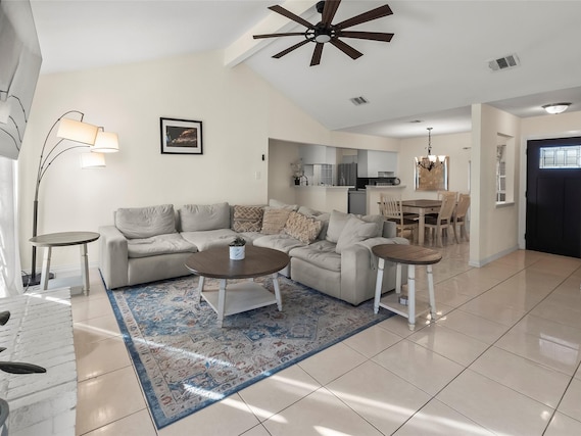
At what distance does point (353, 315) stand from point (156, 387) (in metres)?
1.63

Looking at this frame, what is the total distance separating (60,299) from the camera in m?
2.35

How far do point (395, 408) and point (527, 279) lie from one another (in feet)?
10.3

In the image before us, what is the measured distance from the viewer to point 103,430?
1563mm

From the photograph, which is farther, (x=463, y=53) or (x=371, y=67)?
(x=371, y=67)

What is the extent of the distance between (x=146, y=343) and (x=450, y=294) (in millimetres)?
2898

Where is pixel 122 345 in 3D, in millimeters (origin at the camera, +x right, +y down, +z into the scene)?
(-1211, 920, 2341)

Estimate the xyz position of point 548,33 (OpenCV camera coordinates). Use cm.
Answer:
(239, -171, 285)

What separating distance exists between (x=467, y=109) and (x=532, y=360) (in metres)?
3.78

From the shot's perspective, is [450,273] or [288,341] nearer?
[288,341]

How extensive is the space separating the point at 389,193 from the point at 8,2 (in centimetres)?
778

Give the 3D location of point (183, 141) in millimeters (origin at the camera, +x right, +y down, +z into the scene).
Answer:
(-1599, -1148, 4830)

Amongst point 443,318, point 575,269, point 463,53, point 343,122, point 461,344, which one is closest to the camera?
point 461,344

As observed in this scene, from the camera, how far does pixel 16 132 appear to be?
172 cm

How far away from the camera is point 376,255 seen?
9.09 ft

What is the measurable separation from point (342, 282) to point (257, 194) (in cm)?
304

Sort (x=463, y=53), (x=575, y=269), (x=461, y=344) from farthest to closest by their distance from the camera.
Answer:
(x=575, y=269) > (x=463, y=53) > (x=461, y=344)

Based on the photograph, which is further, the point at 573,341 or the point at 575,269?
the point at 575,269

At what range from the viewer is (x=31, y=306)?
2.21m

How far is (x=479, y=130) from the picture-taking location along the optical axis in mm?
4210

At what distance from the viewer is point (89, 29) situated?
122 inches

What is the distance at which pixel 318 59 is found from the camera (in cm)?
333

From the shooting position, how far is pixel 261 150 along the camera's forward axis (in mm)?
5644
